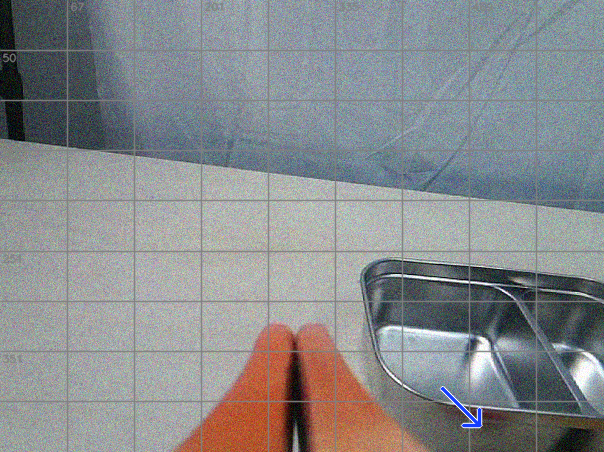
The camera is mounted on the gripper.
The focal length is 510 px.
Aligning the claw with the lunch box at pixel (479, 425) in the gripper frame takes 10.8 cm to the right and 13.8 cm down.
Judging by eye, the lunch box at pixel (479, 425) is 29.7 cm from the camera.
